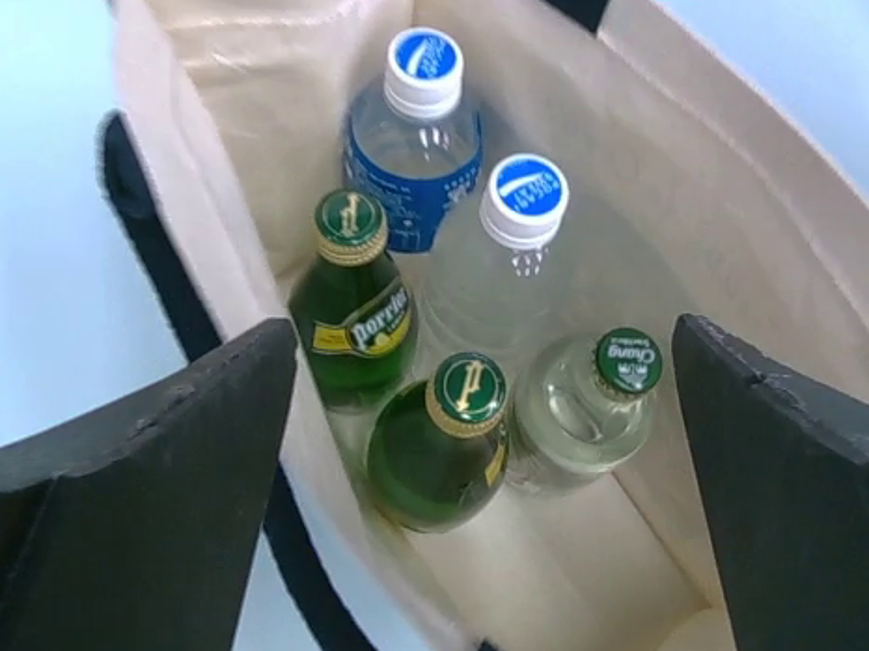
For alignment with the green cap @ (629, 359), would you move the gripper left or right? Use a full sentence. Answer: Relative to the end effector, the green cap @ (629, 359) falls on the right.
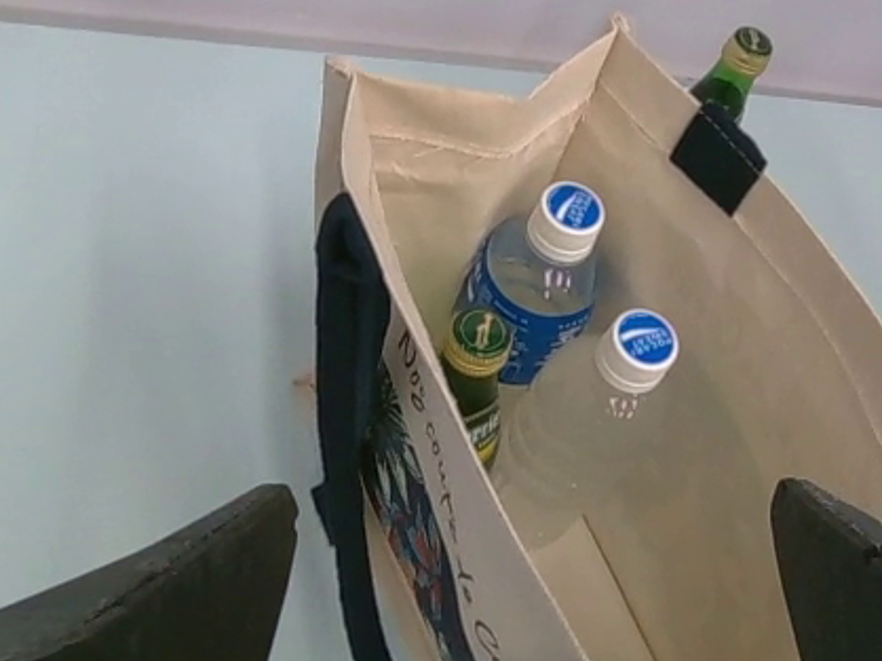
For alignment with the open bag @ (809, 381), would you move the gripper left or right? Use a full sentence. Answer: Relative to the end effector, the open bag @ (809, 381) falls on the right.
